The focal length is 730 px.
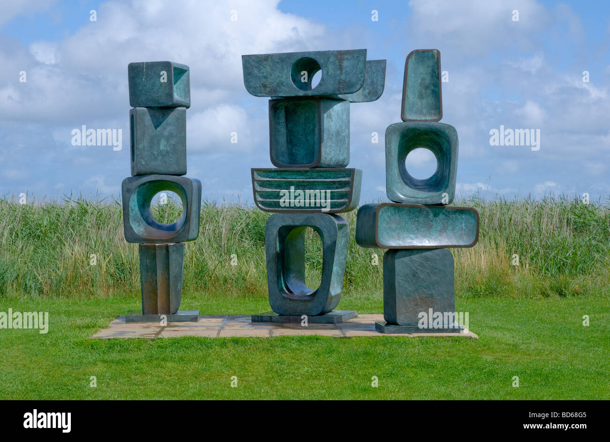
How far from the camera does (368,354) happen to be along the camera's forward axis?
645 centimetres

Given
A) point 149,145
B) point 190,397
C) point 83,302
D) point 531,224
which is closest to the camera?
point 190,397

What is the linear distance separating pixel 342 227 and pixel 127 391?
3032 mm

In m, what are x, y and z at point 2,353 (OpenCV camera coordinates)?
(-2.85, 1.25, 6.84)

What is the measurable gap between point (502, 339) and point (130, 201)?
165 inches

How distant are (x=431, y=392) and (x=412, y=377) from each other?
1.26 feet

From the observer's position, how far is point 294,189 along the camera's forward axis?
302 inches

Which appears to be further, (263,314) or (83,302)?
(83,302)

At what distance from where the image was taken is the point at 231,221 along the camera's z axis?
1224 cm

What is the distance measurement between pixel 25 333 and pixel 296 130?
3.58m

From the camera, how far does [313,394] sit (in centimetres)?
544

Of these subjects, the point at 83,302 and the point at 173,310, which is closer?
the point at 173,310

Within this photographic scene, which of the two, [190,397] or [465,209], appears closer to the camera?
[190,397]

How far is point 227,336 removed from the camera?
6969 mm

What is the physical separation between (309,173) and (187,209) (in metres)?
1.40

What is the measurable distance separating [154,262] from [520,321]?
14.1 feet

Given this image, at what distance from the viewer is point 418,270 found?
705 cm

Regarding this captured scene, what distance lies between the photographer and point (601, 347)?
7199 millimetres

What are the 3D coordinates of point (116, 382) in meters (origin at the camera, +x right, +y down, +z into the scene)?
(-1.52, 1.30, 5.83)

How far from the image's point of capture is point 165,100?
778 cm

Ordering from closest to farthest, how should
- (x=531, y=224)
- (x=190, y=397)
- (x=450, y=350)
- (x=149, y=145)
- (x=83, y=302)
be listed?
(x=190, y=397) < (x=450, y=350) < (x=149, y=145) < (x=83, y=302) < (x=531, y=224)

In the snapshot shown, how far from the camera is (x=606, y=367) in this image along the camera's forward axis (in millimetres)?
6348

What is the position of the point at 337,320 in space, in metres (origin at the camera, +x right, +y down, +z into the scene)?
(0.35, 1.07, 7.79)
